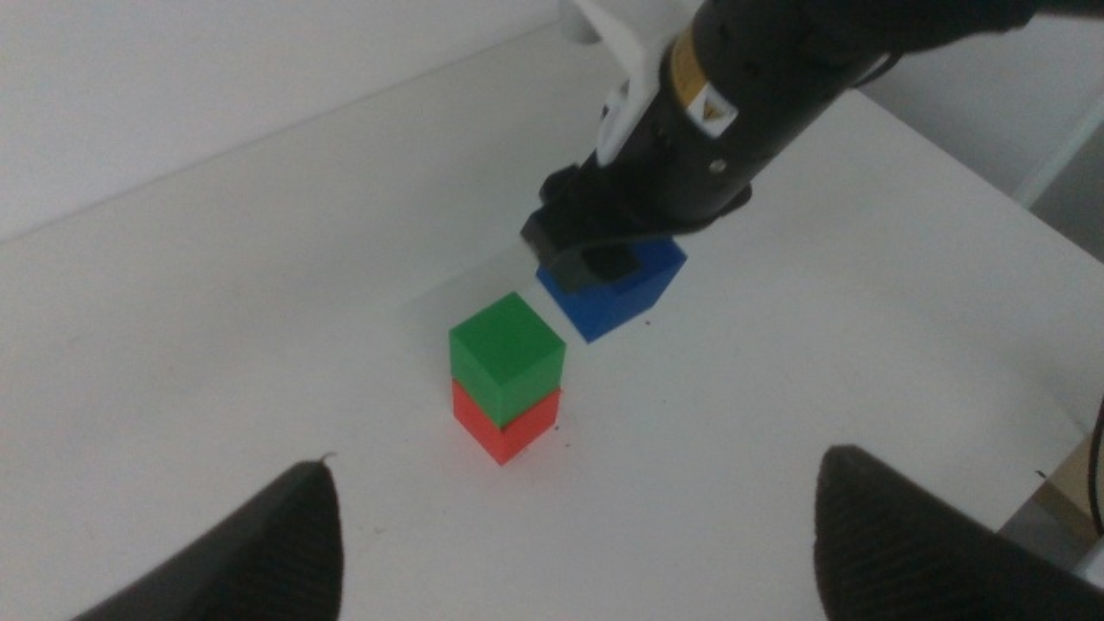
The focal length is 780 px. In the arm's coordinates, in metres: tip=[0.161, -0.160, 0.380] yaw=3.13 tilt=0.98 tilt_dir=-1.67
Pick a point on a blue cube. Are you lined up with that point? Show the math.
Blue cube: at (614, 290)
Going straight down, the gripper lands: below the image
Offset right in the image ≈ 0.050 m
Offset up in the image ≈ 0.187 m
Image right, in the arm's axes = (cos(yaw), sin(yaw)) = (cos(3.13), sin(3.13)) = (-1.000, 0.012)
Image up, in the arm's axes = (-sin(yaw), cos(yaw)) = (-0.012, -1.000)
Move = offset right × image right + offset up × image up = 0.050 × (-1.000, 0.012) + 0.187 × (-0.012, -1.000) = (-0.052, -0.186) m
New position = tip + move = (0.161, -0.160) + (-0.052, -0.186) = (0.109, -0.346) m
Length of the move = √((-0.052)² + (-0.186)²) = 0.193 m
Lined up (within 0.02 m)? 0.193 ≥ 0.02, so no
